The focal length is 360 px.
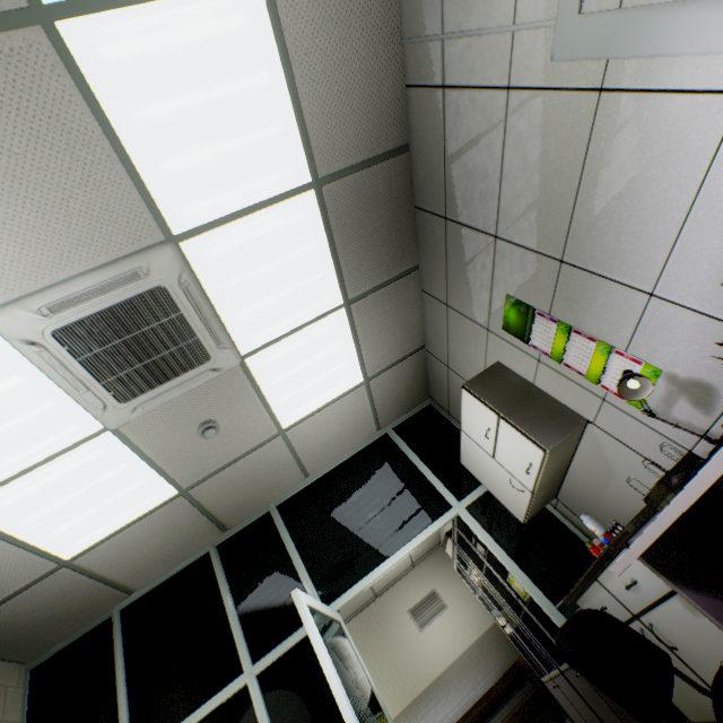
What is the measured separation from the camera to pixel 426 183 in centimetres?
274

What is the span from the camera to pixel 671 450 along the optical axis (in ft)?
6.88

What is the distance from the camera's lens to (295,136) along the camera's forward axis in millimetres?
2234

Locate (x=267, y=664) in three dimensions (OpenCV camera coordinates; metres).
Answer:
(-0.79, 2.53, 3.02)

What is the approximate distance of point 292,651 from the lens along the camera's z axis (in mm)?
3074

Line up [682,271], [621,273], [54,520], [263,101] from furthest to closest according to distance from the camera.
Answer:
[54,520], [263,101], [621,273], [682,271]

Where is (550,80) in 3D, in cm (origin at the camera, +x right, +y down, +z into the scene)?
(88, -130, 168)

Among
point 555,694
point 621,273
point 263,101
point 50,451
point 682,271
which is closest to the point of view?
point 682,271

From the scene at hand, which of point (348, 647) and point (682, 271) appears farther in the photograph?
point (348, 647)

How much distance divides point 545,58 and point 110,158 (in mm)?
2151

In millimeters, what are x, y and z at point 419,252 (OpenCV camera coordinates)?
(525, -983, 3260)

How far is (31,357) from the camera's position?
205 centimetres

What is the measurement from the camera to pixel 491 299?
9.05 ft

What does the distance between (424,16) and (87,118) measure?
188 cm

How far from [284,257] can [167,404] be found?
1413 millimetres

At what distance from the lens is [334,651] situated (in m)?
2.52

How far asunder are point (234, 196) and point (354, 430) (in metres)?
2.76

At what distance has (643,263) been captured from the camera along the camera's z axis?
5.68 ft

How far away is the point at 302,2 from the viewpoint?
192 cm

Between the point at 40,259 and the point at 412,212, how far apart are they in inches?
98.1

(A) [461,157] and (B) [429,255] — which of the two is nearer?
(A) [461,157]

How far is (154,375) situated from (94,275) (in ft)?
2.42

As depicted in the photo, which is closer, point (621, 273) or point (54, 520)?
point (621, 273)
